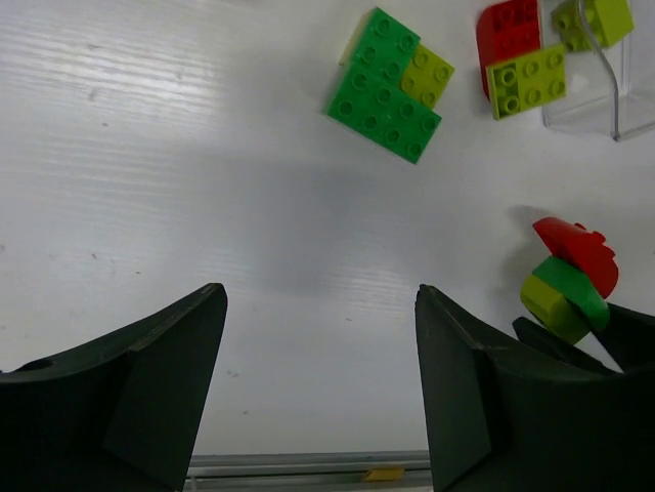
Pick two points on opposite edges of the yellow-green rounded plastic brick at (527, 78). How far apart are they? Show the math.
True size ~ 3.1 cm
Edge pixels: (520, 56), (537, 106)
Size in pixels = sqrt((537 - 520)**2 + (106 - 56)**2) = 53 px
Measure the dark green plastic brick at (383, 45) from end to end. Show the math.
True size ~ 3.3 cm
Edge pixels: (359, 32), (410, 59)
Size in pixels = sqrt((410 - 359)**2 + (59 - 32)**2) = 58 px
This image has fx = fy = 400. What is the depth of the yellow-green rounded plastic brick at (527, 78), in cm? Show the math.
Distance = focal length * true size / size in pixels = 400 * 3.1 / 53 = 23.4 cm
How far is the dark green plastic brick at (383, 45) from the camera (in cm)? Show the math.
Distance = focal length * true size / size in pixels = 400 * 3.3 / 58 = 22.8 cm
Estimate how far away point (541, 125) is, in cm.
29.2
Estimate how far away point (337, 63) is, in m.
0.25
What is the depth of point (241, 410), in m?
0.33
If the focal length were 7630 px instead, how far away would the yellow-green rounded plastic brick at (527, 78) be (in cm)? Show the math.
Distance = focal length * true size / size in pixels = 7630 * 3.1 / 53 = 446.3 cm
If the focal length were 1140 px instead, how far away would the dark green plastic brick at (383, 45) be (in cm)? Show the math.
Distance = focal length * true size / size in pixels = 1140 * 3.3 / 58 = 64.9 cm
